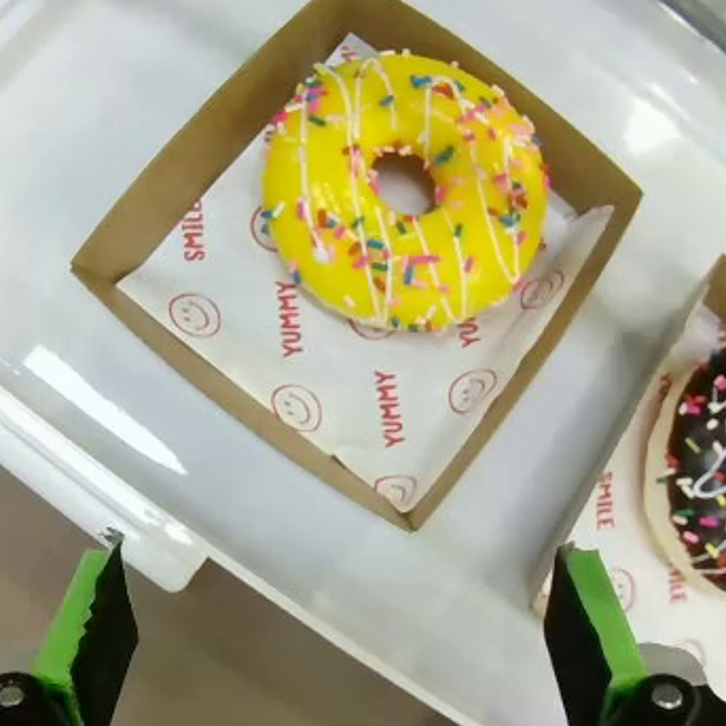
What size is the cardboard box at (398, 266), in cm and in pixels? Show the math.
Actual size ≈ 13.2 cm
Edges: (200, 110), (534, 373)
Size in the image = √((534 - 200)² + (373 - 110)²) = 425 px
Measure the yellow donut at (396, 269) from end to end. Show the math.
Actual size ≈ 8.9 cm
Edges: (263, 180), (544, 203)
Size in the image = √((544 - 263)² + (203 - 180)²) = 282 px
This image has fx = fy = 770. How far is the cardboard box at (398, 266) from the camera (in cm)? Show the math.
Distance from the camera = focal length · actual size / size in the image = 770 · 13.2 / 425 = 23.9 cm
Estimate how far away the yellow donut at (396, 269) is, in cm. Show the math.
Distance from the camera = focal length · actual size / size in the image = 770 · 8.9 / 282 = 24.3 cm
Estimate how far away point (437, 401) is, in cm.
24.7
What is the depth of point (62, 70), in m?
0.249
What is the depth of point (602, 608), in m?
0.121
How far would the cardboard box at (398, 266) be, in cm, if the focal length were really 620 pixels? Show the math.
Distance from the camera = focal length · actual size / size in the image = 620 · 13.2 / 425 = 19.3 cm
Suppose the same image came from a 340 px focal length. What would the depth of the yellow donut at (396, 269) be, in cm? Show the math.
Distance from the camera = focal length · actual size / size in the image = 340 · 8.9 / 282 = 10.7 cm
